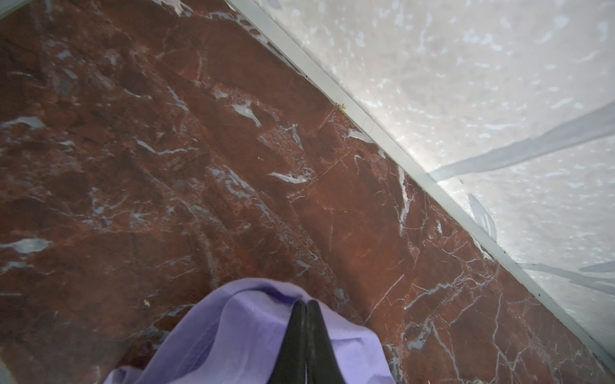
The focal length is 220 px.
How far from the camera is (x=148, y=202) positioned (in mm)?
136

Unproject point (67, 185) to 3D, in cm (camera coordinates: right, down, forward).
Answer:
(-13.6, -0.3, 12.2)

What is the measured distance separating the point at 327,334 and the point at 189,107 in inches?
6.26

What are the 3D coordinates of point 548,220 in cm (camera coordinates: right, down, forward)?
(26.7, 2.9, 23.7)

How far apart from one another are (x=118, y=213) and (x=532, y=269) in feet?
1.594

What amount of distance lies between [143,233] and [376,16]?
8.76 inches

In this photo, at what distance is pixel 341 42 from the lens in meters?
0.200

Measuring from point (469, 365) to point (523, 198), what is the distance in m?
0.175

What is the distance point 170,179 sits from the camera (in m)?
0.143

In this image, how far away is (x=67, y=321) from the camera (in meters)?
0.114

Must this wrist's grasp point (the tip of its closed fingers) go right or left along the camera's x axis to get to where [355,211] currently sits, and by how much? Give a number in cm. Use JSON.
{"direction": "right", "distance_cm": 4.5}

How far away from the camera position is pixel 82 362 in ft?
0.373

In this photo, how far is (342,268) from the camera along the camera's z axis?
0.183 metres

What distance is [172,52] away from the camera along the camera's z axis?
156mm

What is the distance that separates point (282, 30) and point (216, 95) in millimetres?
106

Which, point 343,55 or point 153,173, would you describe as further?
point 343,55

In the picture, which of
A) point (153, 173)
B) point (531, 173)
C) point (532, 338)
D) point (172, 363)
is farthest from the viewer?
point (532, 338)

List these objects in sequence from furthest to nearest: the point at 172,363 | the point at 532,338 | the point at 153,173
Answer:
the point at 532,338, the point at 153,173, the point at 172,363

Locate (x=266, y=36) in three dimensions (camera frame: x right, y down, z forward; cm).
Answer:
(-3.7, -13.3, 19.9)

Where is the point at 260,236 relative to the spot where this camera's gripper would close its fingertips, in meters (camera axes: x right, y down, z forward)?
(-0.034, -0.020, 0.066)

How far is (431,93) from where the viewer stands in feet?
0.642

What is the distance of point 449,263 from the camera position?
0.235m

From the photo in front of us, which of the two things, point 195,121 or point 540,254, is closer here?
point 195,121

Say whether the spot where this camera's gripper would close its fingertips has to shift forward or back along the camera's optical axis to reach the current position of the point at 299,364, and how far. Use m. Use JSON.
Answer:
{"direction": "back", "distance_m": 0.032}

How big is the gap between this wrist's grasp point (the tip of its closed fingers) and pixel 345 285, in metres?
0.096

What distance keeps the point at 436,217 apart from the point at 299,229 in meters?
0.162

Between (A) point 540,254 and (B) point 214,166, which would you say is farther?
(A) point 540,254
